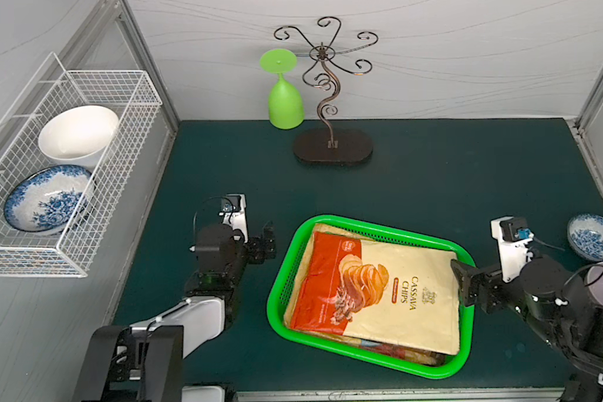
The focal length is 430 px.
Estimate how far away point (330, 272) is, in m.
0.803
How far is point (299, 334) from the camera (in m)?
0.774
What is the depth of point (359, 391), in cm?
81.5
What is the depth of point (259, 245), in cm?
82.6
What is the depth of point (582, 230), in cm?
99.8
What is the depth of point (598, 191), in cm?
110.7
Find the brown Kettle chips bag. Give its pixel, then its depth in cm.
(410, 355), 78.6 cm
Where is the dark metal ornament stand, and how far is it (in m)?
(314, 147), 1.171 m
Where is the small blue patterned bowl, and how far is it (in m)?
(596, 237), 0.993 m
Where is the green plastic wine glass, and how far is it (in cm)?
(285, 115), 98.7 cm
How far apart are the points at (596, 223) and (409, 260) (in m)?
0.472
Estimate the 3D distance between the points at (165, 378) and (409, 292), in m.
0.464
